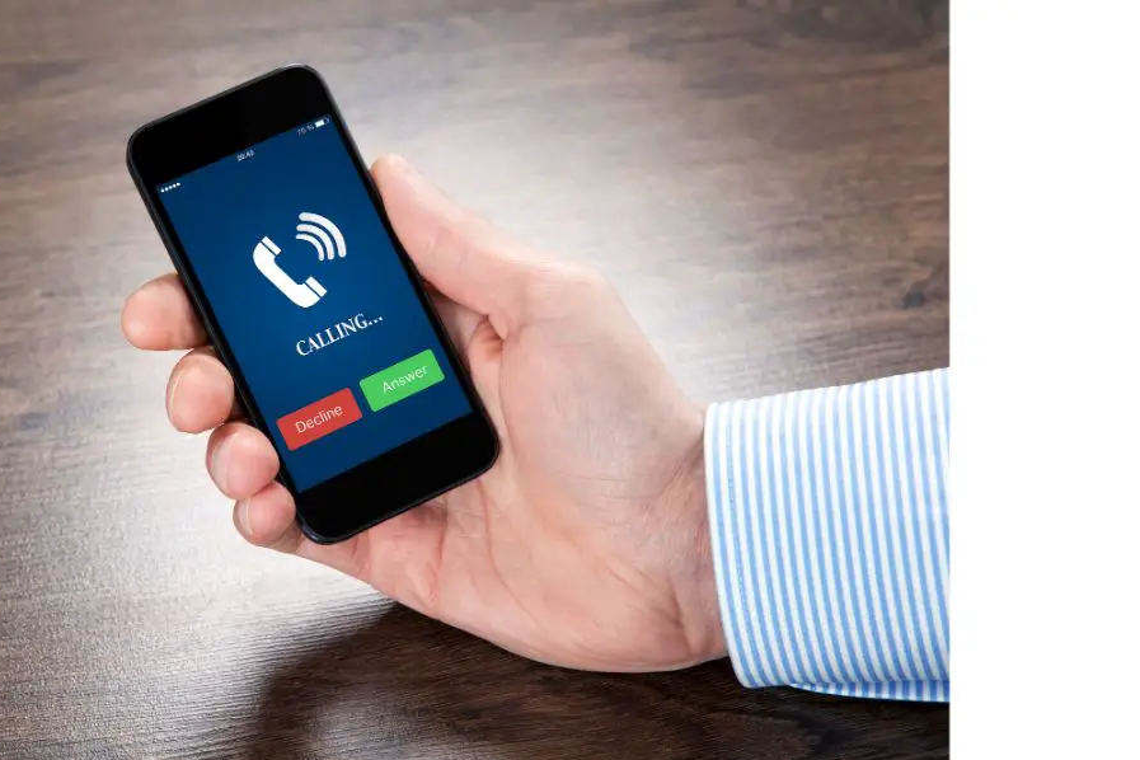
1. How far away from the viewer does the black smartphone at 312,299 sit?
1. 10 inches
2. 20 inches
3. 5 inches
2
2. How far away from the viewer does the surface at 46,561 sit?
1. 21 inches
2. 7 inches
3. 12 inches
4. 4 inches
1
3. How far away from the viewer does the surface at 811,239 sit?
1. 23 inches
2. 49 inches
1
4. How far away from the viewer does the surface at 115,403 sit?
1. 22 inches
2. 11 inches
1
